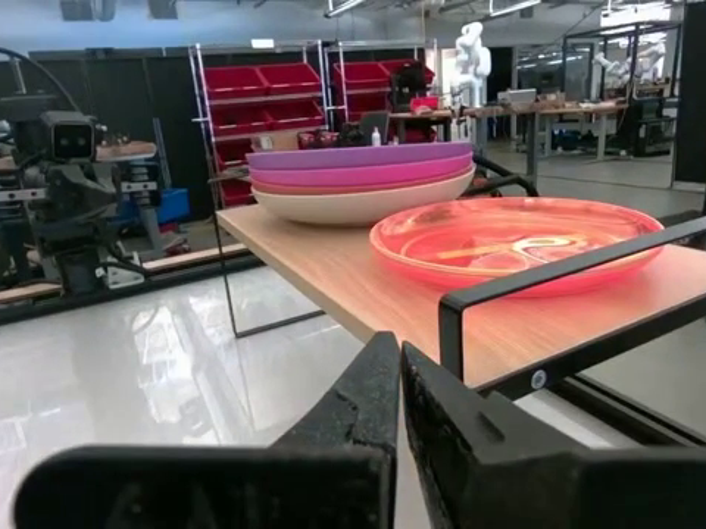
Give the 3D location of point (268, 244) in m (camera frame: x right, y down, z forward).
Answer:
(-0.061, -0.014, 0.342)

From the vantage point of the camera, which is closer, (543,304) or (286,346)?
(543,304)

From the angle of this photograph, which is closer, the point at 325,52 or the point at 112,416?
the point at 112,416

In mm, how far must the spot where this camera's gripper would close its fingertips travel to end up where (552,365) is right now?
81

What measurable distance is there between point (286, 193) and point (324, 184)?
0.111 feet

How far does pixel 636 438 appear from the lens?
1.177 feet

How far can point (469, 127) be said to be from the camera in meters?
3.54

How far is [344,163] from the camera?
32.4cm

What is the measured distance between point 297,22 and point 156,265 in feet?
14.96

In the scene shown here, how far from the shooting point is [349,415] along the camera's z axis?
2.63 inches

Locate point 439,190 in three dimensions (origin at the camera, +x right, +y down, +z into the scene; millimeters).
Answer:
(62, -53, 344)

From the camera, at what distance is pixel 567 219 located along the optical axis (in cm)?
29.6

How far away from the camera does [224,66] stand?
12.645ft

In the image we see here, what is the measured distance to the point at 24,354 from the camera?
527 millimetres

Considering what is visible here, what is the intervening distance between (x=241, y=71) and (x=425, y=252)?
3996 mm

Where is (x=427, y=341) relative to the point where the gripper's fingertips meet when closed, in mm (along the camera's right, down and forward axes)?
(19, 10, 72)

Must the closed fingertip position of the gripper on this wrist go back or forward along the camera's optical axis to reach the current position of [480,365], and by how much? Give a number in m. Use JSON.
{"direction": "forward", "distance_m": 0.052}

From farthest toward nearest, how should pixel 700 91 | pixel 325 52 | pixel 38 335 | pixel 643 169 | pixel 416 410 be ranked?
pixel 643 169 → pixel 325 52 → pixel 700 91 → pixel 38 335 → pixel 416 410

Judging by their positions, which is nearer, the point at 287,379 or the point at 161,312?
the point at 287,379

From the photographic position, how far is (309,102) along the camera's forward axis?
409.1 centimetres

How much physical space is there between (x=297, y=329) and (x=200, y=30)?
4.62 meters

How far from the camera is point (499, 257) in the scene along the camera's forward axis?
26.6 centimetres

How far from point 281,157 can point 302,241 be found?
6.3 centimetres

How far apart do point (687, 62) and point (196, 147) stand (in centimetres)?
387.2

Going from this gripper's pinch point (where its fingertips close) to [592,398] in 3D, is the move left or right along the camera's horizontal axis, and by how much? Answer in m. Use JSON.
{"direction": "right", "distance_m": 0.189}

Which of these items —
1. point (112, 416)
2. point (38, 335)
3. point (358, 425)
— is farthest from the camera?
point (38, 335)

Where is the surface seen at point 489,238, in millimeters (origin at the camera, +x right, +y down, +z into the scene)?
(83, -16, 294)
